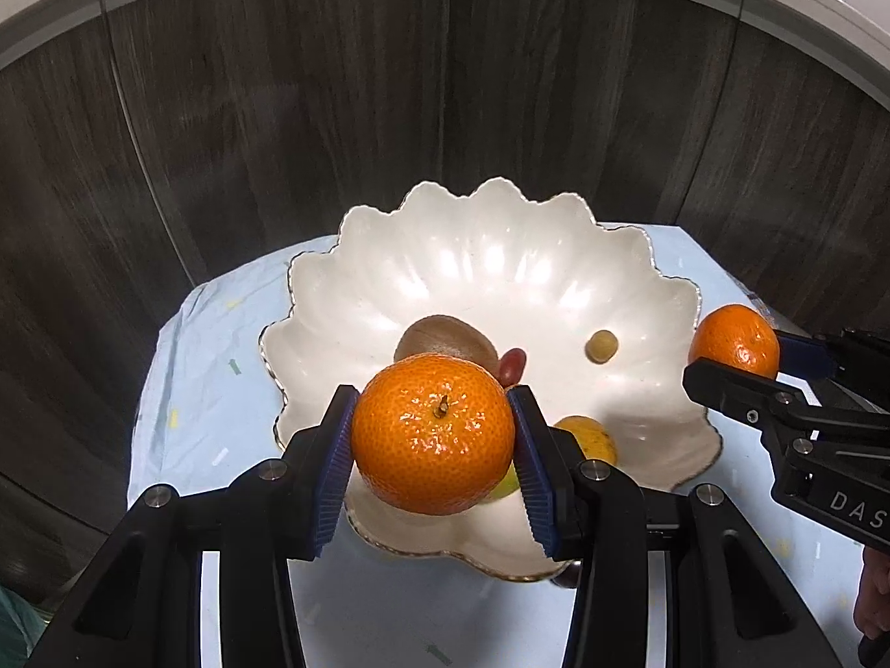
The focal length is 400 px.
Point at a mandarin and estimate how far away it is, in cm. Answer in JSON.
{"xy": [432, 435], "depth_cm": 8.9}
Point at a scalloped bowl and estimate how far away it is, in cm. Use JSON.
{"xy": [503, 268], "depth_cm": 32.2}
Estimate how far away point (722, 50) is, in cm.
27.4
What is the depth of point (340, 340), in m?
0.258
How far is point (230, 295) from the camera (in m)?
0.313
